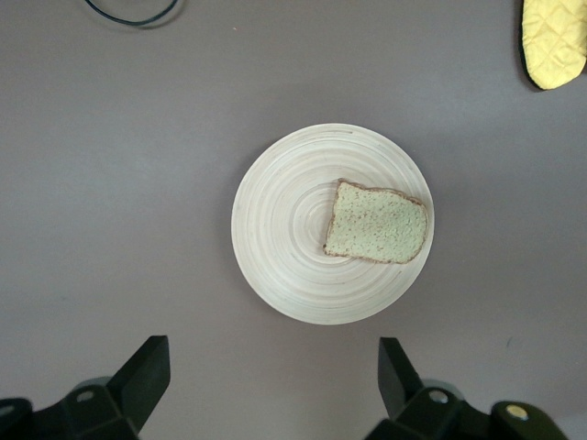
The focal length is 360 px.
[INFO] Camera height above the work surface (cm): 55.2
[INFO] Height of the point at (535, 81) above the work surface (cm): 1.6
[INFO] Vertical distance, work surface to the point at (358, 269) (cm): 1.9
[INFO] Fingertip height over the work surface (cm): 40.1
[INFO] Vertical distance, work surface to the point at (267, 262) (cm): 2.5
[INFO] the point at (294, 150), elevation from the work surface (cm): 3.3
